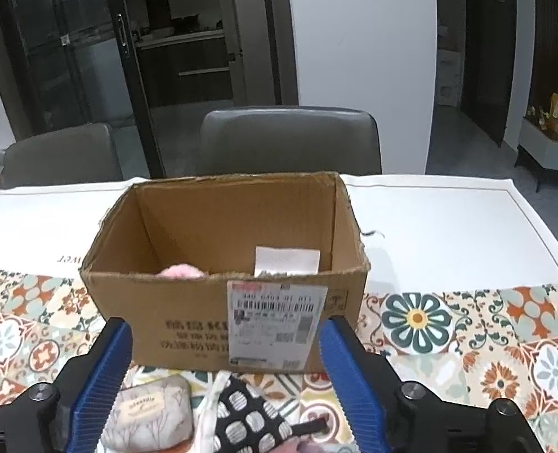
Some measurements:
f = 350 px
| sensor-to-point (175, 78) distance (cm) | 313 |
| distance from point (483, 103) to point (308, 62) (cm) | 230 |
| depth at point (294, 258) (cm) | 41 |
| depth reading for point (483, 103) (cm) | 265 |
| depth reading for point (78, 55) (cm) | 136 |
| depth to point (308, 62) (cm) | 127 |
